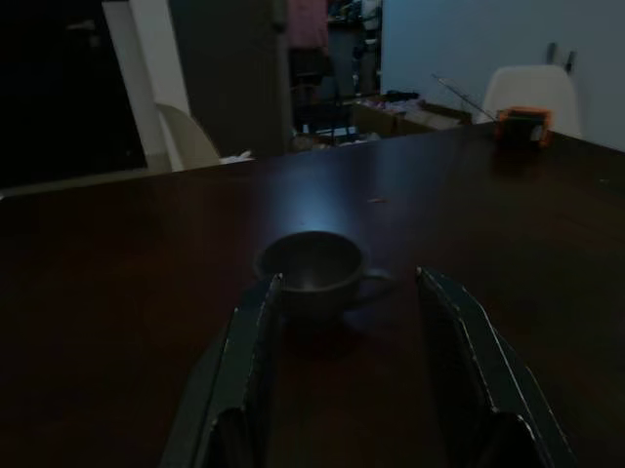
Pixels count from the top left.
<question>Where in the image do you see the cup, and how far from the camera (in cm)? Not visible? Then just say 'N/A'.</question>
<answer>(314, 271), 38.6 centimetres</answer>
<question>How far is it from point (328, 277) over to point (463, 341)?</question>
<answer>It comes to 30.7 centimetres.</answer>
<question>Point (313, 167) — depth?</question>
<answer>Its depth is about 75.0 centimetres.</answer>
